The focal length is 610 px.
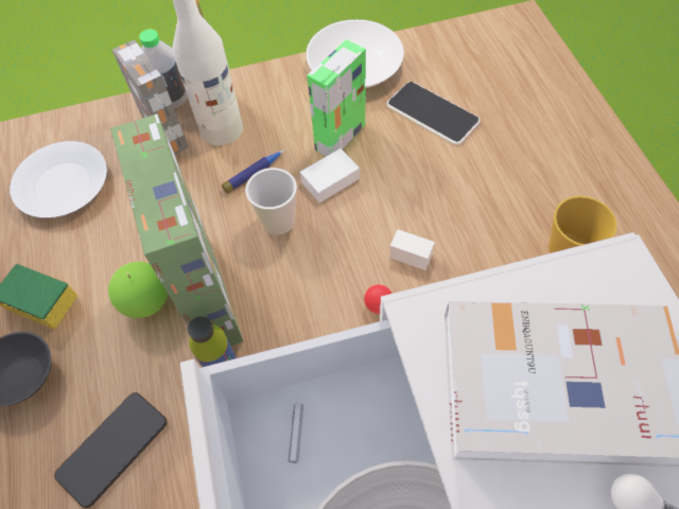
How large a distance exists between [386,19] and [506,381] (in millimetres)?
2292

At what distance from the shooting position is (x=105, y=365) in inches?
34.20

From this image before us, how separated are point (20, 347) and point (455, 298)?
0.66 m

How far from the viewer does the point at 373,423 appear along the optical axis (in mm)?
586

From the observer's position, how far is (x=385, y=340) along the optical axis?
57.4 cm

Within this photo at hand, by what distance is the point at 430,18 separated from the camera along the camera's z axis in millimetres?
2489

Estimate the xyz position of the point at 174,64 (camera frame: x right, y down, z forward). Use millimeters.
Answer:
(-287, -331, 1057)

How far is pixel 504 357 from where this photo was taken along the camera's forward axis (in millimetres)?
472

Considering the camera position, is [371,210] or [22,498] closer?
[22,498]

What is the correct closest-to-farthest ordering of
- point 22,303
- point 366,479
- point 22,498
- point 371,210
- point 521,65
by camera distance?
point 366,479, point 22,498, point 22,303, point 371,210, point 521,65

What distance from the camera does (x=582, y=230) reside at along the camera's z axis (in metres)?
0.93

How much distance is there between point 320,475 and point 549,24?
1.01 metres

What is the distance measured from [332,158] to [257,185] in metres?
0.15

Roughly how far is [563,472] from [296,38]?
2.28 meters

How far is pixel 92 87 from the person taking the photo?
235.2cm

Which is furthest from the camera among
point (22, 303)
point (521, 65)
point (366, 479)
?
point (521, 65)

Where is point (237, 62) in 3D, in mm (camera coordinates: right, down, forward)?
(-403, -759, 2397)

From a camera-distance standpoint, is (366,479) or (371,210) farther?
(371,210)

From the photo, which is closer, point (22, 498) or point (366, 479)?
point (366, 479)

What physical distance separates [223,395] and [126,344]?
360 millimetres

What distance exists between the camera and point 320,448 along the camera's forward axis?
57.6 centimetres

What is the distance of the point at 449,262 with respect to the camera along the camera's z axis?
36.81 inches

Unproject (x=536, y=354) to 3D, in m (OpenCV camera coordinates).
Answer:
(0.153, 0.078, 0.473)
